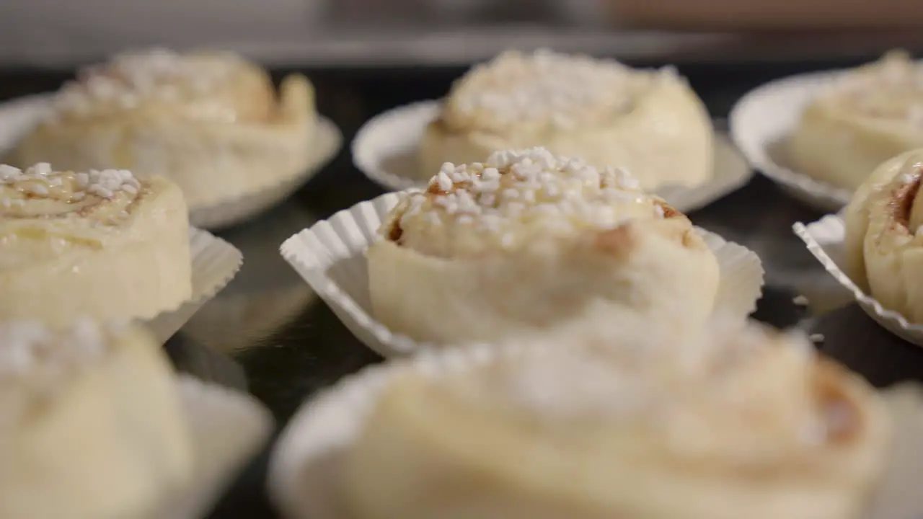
From the lens, the white paper liner at (351,274) is about thirty-three centimetres away.
The straight-line distance between the unbaked bun at (533,251) and the white paper liner at (351,274) is six centimetres.
The estimated distance from the spot at pixel (399,264) to the spot at pixel (539,229) is three centimetres.
The camera sees the unbaked bun at (533,251) at a depth of twenty-nine centimetres.
